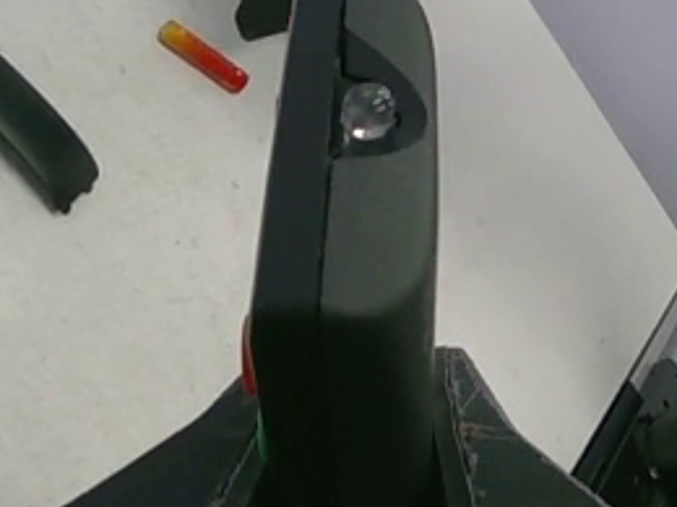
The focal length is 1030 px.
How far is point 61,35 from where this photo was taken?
1.305ft

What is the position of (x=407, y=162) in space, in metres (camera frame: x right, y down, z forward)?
(0.006, -0.007, 0.083)

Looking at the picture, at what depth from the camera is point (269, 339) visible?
0.074 metres

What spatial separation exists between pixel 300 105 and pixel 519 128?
59.3 cm

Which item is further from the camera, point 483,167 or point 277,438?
point 483,167

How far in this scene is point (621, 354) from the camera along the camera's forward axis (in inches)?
24.41

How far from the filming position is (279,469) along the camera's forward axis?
0.085 meters

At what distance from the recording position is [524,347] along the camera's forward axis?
542mm

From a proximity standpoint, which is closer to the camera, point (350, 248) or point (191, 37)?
point (350, 248)

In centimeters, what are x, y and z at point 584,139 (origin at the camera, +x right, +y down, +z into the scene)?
(18.0, -8.3, 73.6)

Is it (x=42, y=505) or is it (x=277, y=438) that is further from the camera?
(x=42, y=505)

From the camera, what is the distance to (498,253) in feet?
1.859

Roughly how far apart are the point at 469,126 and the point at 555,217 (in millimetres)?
85

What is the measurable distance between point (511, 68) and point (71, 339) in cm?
44.3

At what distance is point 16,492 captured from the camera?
29.9cm

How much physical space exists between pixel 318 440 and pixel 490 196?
1.705 feet

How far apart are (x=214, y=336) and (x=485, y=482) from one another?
29.8cm

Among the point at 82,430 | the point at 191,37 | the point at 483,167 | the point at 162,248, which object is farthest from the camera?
the point at 483,167

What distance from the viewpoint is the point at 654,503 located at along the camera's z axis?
533 millimetres

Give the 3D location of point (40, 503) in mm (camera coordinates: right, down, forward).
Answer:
(-86, 72, 302)

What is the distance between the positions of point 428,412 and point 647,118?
2.503 feet

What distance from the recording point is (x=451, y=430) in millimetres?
105

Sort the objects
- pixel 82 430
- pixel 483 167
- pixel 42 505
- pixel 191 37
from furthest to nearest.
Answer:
pixel 483 167 → pixel 191 37 → pixel 82 430 → pixel 42 505
